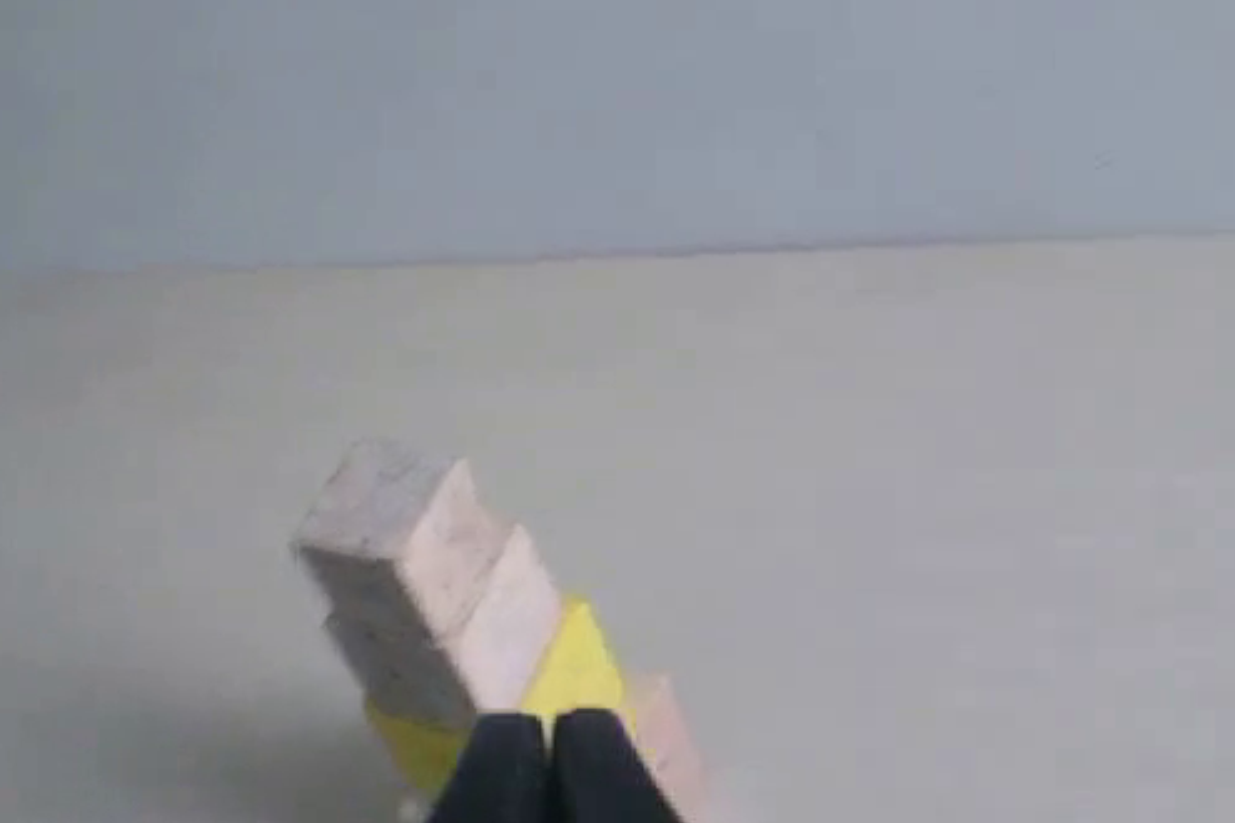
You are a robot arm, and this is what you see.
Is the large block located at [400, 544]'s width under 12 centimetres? yes
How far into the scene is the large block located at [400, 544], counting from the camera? 33.4 centimetres
